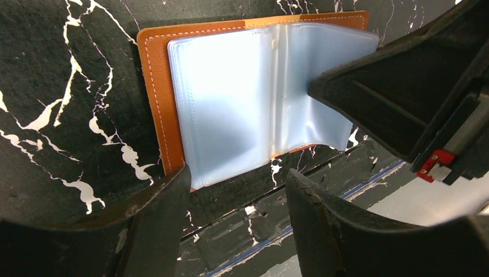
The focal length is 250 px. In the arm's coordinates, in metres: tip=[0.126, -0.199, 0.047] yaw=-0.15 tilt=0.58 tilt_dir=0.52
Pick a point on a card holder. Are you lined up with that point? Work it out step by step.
Card holder: at (243, 71)
Where the gripper would land: (220, 151)
Gap right in the picture: about 0.019 m
Gap up in the picture: about 0.050 m
Picture right, in the arm's axes = (cos(yaw), sin(yaw)) = (cos(-0.15), sin(-0.15)) = (0.989, -0.149)
Picture up, in the arm's axes = (-sin(yaw), cos(yaw)) = (0.149, 0.989)
Move = gap right * picture right + gap up * picture up = 0.019 * (0.989, -0.149) + 0.050 * (0.149, 0.989) = (0.026, 0.047) m
Goal = tip + move = (0.126, -0.199) + (0.026, 0.047) = (0.152, -0.152) m
Length of the move = sqrt(0.026^2 + 0.047^2) = 0.054 m
Lined up (within 0.02 m)? 0.054 >= 0.02, so no
